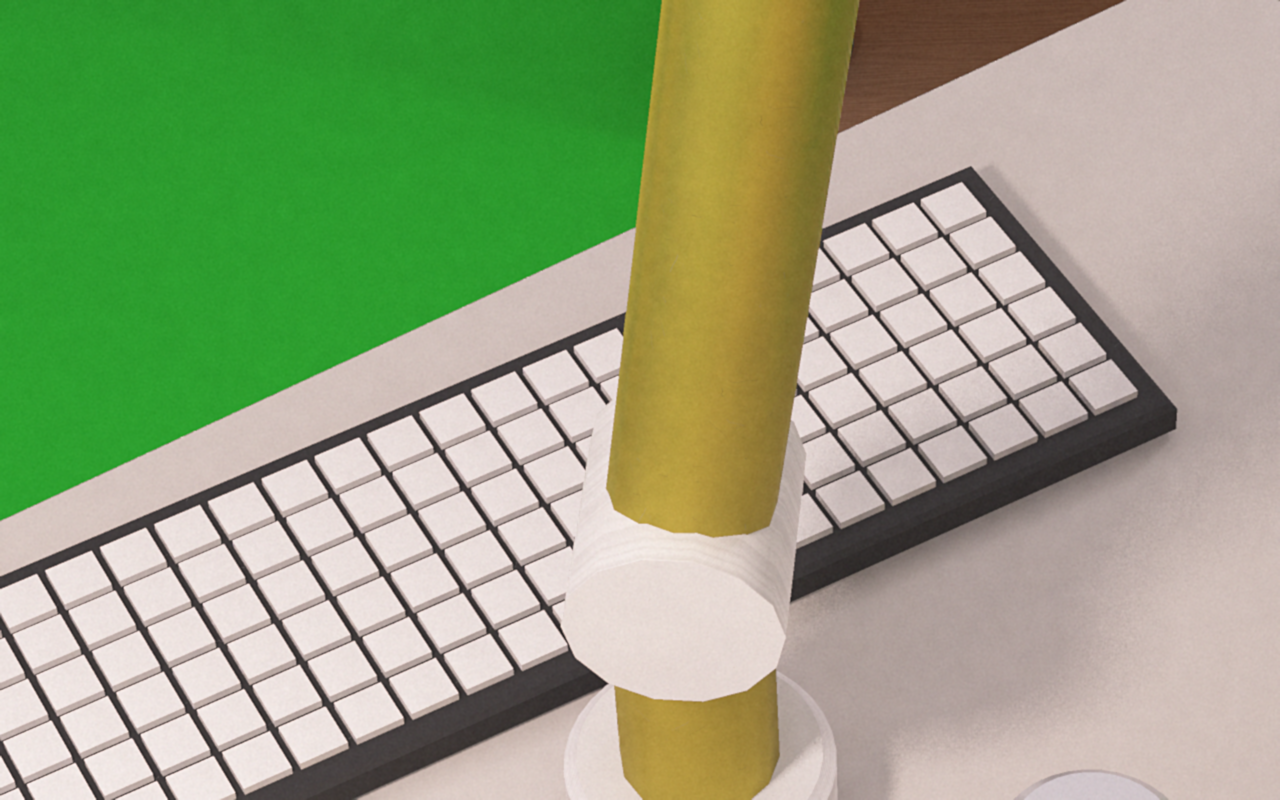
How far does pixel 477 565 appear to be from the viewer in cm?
137.9

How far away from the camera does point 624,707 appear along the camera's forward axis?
126.7cm

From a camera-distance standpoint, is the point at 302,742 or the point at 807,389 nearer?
the point at 302,742

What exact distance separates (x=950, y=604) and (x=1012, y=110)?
225 mm

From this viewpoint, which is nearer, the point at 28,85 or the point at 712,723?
the point at 712,723

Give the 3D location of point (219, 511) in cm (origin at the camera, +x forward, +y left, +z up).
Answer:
(140.0, 13.5, -3.6)

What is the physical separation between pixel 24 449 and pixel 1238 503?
3.945ft

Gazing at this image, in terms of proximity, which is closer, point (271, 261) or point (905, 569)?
point (905, 569)

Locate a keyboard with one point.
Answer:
[465, 520]

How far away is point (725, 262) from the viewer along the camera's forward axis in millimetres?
1108

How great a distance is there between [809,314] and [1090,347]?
0.094 metres

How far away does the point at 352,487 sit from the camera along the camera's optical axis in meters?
1.407

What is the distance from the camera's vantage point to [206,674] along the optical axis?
1.355 m

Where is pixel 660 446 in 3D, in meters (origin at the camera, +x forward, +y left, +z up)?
(1.168, -0.005, -0.012)

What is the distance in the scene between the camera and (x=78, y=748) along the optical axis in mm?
1338

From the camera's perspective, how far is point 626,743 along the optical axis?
1281 mm

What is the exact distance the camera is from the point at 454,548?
4.542 ft

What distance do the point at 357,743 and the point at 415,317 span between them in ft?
3.947
